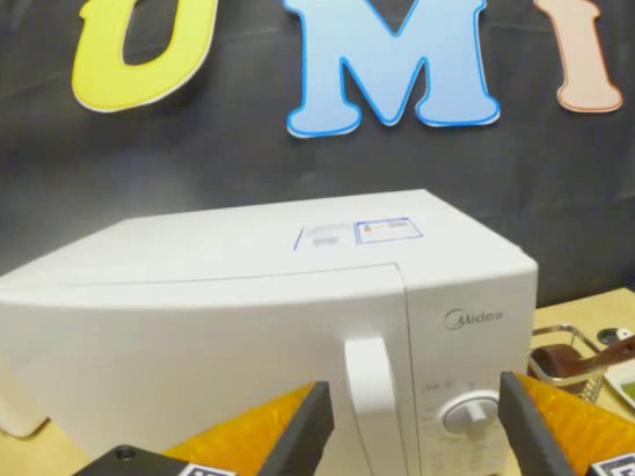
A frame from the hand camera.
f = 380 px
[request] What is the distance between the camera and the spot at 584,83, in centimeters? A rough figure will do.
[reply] Approx. 52 cm
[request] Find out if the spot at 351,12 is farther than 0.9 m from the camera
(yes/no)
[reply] No
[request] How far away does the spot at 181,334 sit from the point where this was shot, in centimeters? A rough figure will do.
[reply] Approx. 20 cm
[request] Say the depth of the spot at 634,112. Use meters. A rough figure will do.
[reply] Approx. 0.51 m
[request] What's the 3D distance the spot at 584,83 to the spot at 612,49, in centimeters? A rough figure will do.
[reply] Approx. 15 cm
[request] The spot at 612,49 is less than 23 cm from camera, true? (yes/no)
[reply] No
